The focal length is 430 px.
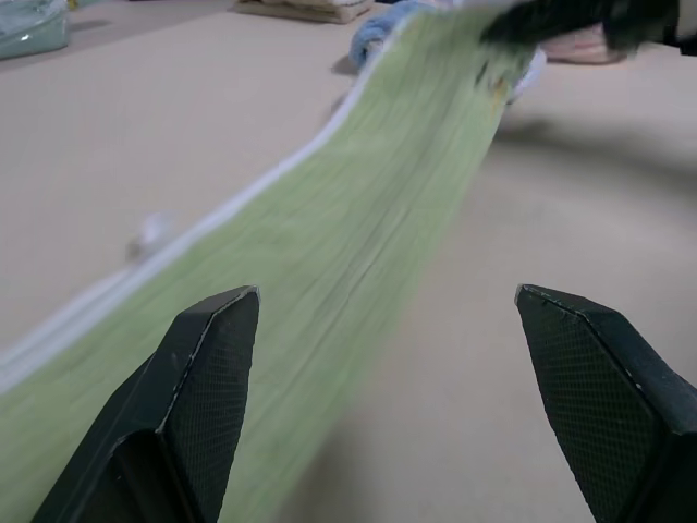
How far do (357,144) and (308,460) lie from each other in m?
0.208

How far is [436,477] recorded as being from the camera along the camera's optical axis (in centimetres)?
12.8

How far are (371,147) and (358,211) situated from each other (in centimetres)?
7.0

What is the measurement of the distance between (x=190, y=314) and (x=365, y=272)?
4.81 inches

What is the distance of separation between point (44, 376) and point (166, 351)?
11.3 centimetres

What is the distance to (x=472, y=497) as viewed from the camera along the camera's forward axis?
0.406 feet

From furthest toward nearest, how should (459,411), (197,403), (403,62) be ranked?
(403,62), (459,411), (197,403)

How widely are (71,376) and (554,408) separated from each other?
15.0cm

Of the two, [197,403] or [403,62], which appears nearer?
[197,403]

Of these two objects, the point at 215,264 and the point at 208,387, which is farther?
the point at 215,264

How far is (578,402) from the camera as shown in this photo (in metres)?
0.076

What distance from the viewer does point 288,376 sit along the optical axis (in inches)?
5.86

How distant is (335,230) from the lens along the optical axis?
0.217 m

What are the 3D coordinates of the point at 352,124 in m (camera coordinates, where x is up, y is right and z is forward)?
(0.097, 0.002, 0.299)

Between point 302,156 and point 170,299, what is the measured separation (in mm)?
139

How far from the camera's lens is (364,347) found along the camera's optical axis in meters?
0.162

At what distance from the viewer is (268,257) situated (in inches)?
7.83

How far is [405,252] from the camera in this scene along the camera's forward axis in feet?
0.675

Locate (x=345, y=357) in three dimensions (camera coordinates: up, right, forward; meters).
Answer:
(-0.035, -0.001, 0.158)

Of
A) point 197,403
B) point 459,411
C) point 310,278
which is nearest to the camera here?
point 197,403

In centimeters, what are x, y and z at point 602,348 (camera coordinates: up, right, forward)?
(-1.4, 4.1, 6.9)

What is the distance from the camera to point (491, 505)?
122mm

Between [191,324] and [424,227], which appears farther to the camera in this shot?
[424,227]
